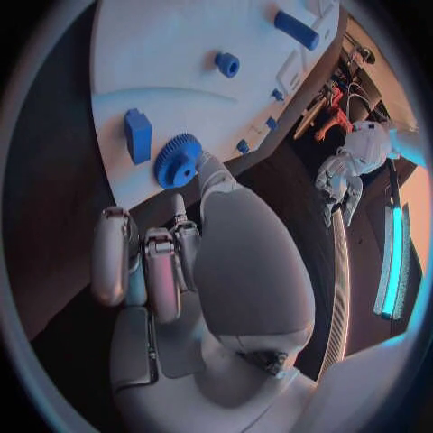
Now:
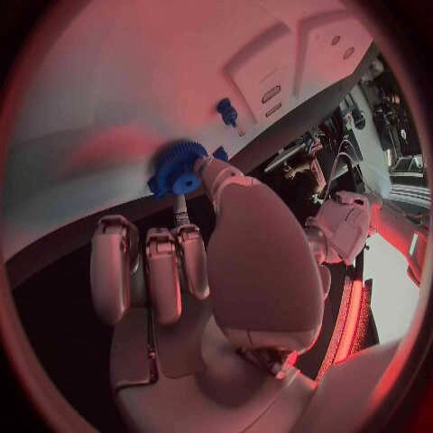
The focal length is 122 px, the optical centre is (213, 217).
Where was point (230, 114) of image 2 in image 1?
[279, 96]
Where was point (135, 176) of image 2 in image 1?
[235, 139]
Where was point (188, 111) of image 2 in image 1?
[262, 99]
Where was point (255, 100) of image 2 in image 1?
[287, 85]
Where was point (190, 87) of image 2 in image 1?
[265, 88]
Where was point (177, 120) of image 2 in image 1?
[258, 104]
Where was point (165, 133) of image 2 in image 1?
[253, 111]
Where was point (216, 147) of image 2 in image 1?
[268, 118]
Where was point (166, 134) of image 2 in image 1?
[253, 112]
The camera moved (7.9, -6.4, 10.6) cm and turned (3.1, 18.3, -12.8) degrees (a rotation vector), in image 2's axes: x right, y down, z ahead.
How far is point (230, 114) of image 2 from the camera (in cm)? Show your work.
In image 1: (279, 96)
Lens distortion: too large to triangulate
Estimated depth ~ 9.3 cm
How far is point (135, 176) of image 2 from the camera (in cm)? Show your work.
In image 1: (235, 139)
Lens distortion: too large to triangulate
Estimated depth ~ 11.4 cm
